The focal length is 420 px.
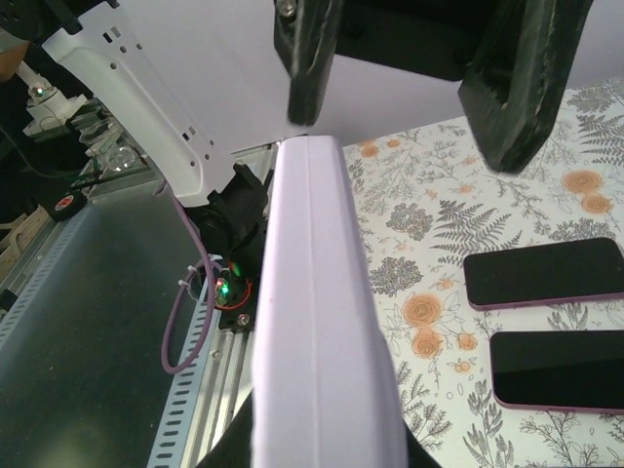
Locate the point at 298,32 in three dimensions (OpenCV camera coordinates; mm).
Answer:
(-3, -41, 85)

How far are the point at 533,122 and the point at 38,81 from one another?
1.500 m

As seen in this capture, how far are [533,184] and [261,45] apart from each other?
45.5 cm

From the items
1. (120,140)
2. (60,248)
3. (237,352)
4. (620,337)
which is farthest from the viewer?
(120,140)

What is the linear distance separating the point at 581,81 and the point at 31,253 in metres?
1.042

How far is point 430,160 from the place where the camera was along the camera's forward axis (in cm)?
61.2

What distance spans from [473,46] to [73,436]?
55.8 cm

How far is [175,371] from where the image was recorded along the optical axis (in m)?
0.475

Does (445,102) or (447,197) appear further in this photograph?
(445,102)

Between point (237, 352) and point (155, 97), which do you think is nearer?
point (155, 97)

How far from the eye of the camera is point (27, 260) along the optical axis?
81.3 centimetres

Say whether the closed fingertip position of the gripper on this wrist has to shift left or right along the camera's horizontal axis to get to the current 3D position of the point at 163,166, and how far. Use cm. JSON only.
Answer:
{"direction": "left", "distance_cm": 15.3}

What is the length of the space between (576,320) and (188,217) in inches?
15.92

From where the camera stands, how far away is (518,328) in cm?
39.6

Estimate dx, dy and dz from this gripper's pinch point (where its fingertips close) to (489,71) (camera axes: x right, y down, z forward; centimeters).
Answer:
(5.3, -8.6, 3.5)

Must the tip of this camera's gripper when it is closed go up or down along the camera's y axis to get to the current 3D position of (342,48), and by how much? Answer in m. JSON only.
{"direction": "up", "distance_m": 0.103}

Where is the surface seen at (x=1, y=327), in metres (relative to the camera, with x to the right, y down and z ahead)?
(-0.509, 0.153, 0.682)

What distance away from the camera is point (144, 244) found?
27.85 inches

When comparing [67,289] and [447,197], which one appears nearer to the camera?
[447,197]

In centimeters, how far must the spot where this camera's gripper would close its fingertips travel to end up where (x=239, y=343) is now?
41.9

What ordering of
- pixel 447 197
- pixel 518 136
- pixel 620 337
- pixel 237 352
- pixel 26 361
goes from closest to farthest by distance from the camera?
1. pixel 518 136
2. pixel 620 337
3. pixel 237 352
4. pixel 447 197
5. pixel 26 361

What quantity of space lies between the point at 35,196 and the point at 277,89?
1.017 m

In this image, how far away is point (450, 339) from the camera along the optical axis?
410 mm

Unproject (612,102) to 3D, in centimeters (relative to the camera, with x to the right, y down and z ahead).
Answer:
(41.2, -18.0, 56.6)

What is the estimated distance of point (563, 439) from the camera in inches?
12.65

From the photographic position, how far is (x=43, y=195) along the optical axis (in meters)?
1.309

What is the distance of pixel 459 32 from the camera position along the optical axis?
0.141 meters
